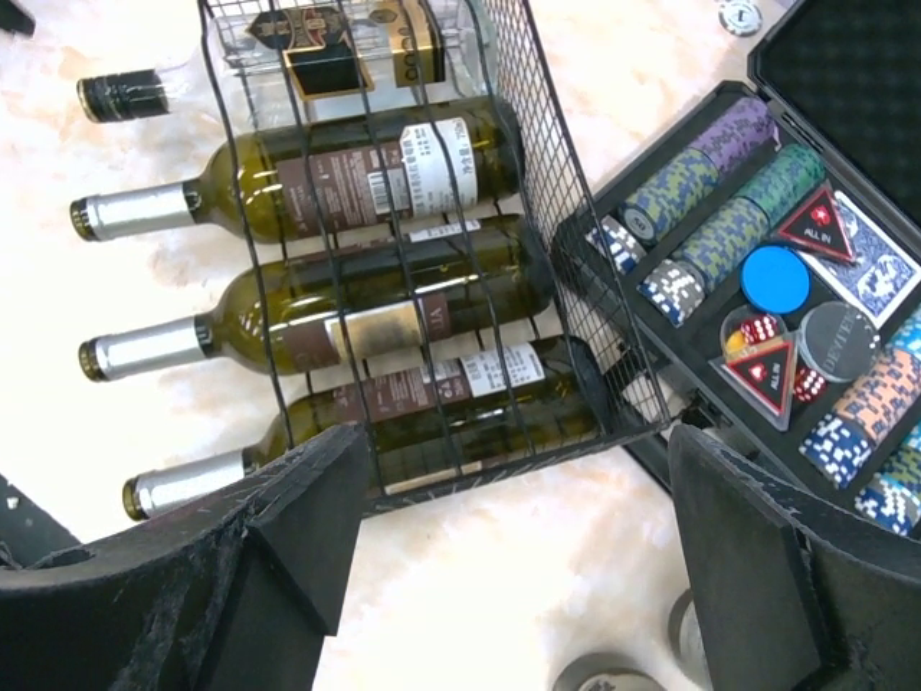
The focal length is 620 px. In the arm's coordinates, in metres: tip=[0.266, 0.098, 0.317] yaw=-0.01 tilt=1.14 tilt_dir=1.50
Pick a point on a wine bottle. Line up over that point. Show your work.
Wine bottle: pixel (477, 128)
Going straight down, the gripper lands at: (461, 492)
Offset right in the image ≈ 0.000 m
Offset up in the image ≈ 0.235 m
Image right, in the arm's axes = (cos(yaw), sin(yaw)) = (cos(-0.01), sin(-0.01)) = (1.000, -0.010)
Image up, in the arm's axes = (-sin(yaw), cos(yaw)) = (0.010, 1.000)
Move = offset right × image right + offset up × image up = 0.000 × (1.000, -0.010) + 0.235 × (0.010, 1.000) = (0.002, 0.235) m
New position = tip + move = (0.266, 0.098) + (0.002, 0.235) = (0.268, 0.333) m
Distance to move = √(0.002² + 0.235²) = 0.235 m
Lined up to begin with (within 0.02 m)? 0.235 ≥ 0.02, so no
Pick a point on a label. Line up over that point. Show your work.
Label: pixel (425, 157)
Going straight down, the gripper lands at: (461, 492)
Offset right in the image ≈ -0.033 m
Offset up in the image ≈ 0.210 m
Image right, in the arm's axes = (cos(yaw), sin(yaw)) = (cos(-0.01), sin(-0.01)) = (1.000, -0.010)
Image up, in the arm's axes = (-sin(yaw), cos(yaw)) = (0.010, 1.000)
Move = offset right × image right + offset up × image up = -0.033 × (1.000, -0.010) + 0.210 × (0.010, 1.000) = (-0.031, 0.210) m
New position = tip + move = (0.266, 0.098) + (-0.031, 0.210) = (0.235, 0.308) m
Distance to move = √((-0.031)² + 0.210²) = 0.212 m
Lined up to begin with (within 0.02 m)? 0.212 ≥ 0.02, so no
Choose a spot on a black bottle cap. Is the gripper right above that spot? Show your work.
Black bottle cap: pixel (120, 97)
Going straight down, the gripper lands at: (461, 492)
Offset right in the image ≈ -0.238 m
Offset up in the image ≈ 0.250 m
Image right, in the arm's axes = (cos(yaw), sin(yaw)) = (cos(-0.01), sin(-0.01)) = (1.000, -0.010)
Image up, in the arm's axes = (-sin(yaw), cos(yaw)) = (0.010, 1.000)
Move = offset right × image right + offset up × image up = -0.238 × (1.000, -0.010) + 0.250 × (0.010, 1.000) = (-0.235, 0.252) m
New position = tip + move = (0.266, 0.098) + (-0.235, 0.252) = (0.031, 0.350) m
Distance to move = √((-0.235)² + 0.252²) = 0.345 m
Lined up (within 0.02 m)? 0.345 ≥ 0.02, so no
